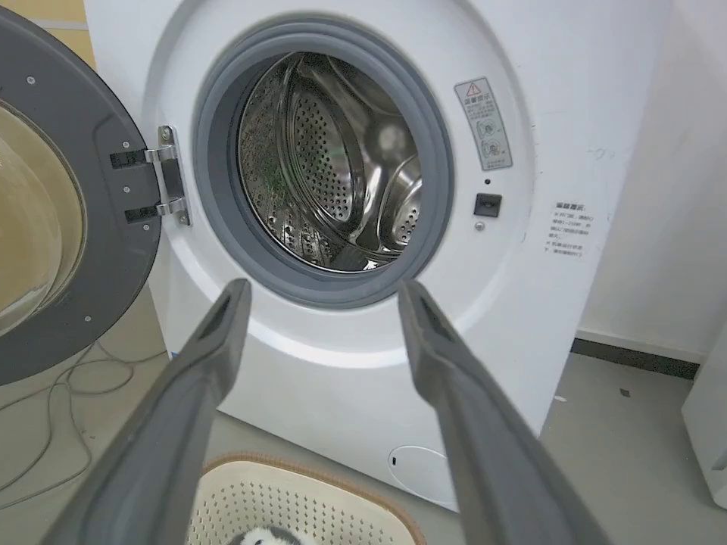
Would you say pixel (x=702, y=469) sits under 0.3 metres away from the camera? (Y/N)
N

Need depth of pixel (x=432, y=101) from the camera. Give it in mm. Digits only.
348

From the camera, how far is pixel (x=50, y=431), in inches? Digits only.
25.6

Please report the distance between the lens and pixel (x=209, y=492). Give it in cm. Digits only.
45.6

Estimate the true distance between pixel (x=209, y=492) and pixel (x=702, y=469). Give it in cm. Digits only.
76.2

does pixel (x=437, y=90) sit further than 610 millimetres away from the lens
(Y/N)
N

